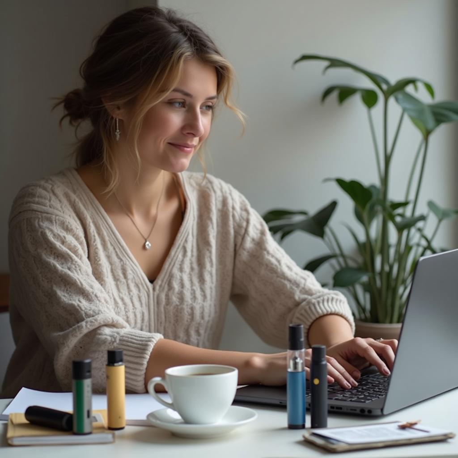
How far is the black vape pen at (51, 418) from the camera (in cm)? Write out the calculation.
Edges: (24, 412), (72, 423)
Actual size across the view ≈ 6.5 cm
Size in pixels = √((72 − 24)² + (423 − 412)²) = 49 px
Focal length ≈ 1180 px
Depth = focal length × actual size ÷ size in pixels = 1180 × 6.5 ÷ 49 = 156.5 cm
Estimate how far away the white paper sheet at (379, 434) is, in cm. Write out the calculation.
Edges: (311, 431), (447, 432)
Actual size across the view ≈ 17.2 cm
Size in pixels = √((447 − 311)² + (432 − 431)²) = 136 px
Depth = focal length × actual size ÷ size in pixels = 1180 × 17.2 ÷ 136 = 149.2 cm
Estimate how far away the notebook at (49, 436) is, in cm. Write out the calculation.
Edges: (6, 436), (114, 433)
Actual size across the view ≈ 13.8 cm
Size in pixels = √((114 − 6)² + (436 − 433)²) = 108 px
Depth = focal length × actual size ÷ size in pixels = 1180 × 13.8 ÷ 108 = 150.8 cm
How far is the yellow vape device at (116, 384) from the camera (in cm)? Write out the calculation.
Edges: (115, 349), (116, 430)
Actual size across the view ≈ 10.7 cm
Size in pixels = √((116 − 115)² + (430 − 349)²) = 81 px
Depth = focal length × actual size ÷ size in pixels = 1180 × 10.7 ÷ 81 = 155.9 cm
